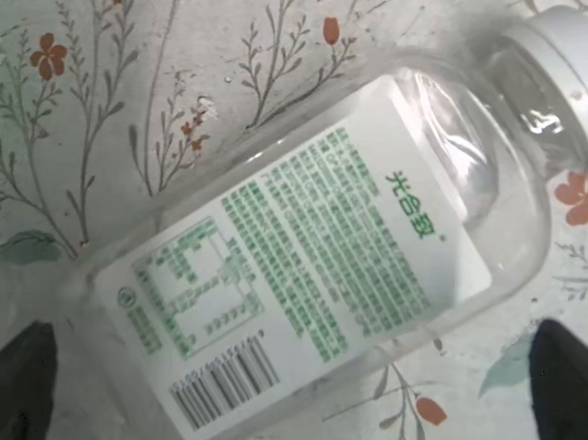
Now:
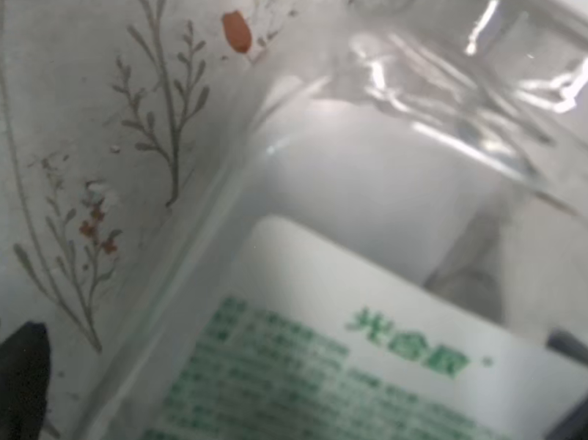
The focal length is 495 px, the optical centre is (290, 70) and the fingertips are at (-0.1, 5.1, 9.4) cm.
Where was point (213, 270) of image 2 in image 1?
[337, 111]
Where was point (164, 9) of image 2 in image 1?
[292, 3]
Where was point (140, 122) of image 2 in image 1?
[250, 67]
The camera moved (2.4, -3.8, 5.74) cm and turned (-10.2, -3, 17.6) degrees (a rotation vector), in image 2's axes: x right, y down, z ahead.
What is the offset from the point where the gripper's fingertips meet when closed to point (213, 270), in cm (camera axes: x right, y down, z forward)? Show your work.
Match in image 1: (337, 111)
Lens distortion: small
Corrected for the turn = (337, 111) rotated by (10.2, 3, -17.6) degrees = (360, 4)
Disparity in y = 4 - 270 = -266 px
Pixels from centre = 4 - 70 = -66 px
Depth = (focal length * move down - pixels from centre * move ahead) / disparity = (495 * (-3.8) - (-66) * 5.74) / (-266) = (-1881 - (-378.84)) / (-266) = -1502.16 / (-266) = 5.6 cm
Right of the camera ~ -0.9 cm
Down from the camera ~ 2.1 cm
Offset = (right, down, depth) - fingertips = (-0.9, 2.1, 5.6) - (-0.1, 5.1, 9.4) = (-0.8, -3.0, -3.8) cm
Between the fingers? no
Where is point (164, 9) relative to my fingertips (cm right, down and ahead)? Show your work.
Match in image 1: (292, 3)
Lens distortion: small
Corrected for the turn = (292, 3) rotated by (10.2, 3, -17.6) degrees = (283, -90)
Disparity in x = 283 - 164 = 119 px
Pixels from centre = 283 - 290 = -7 px
Depth = (focal length * move right - pixels from centre * move ahead) / disparity = (495 * 2.4 - (-7) * 5.74) / 119 = (1188 - (-40.18)) / 119 = 1228.18 / 119 = 10.3 cm
Right of the camera = (x - centre x) * depth / focal length = (164 - 290) * 10.3 / 495 = -2.6 cm
Down from the camera = (y - centre y) * depth / focal length = (9 - 70) * 10.3 / 495 = -1.3 cm
Offset = (right, down, depth) - fingertips = (-2.6, -1.3, 10.3) - (-0.1, 5.1, 9.4) = (-2.5, -6.4, 0.9) cm
Between the fingers? no
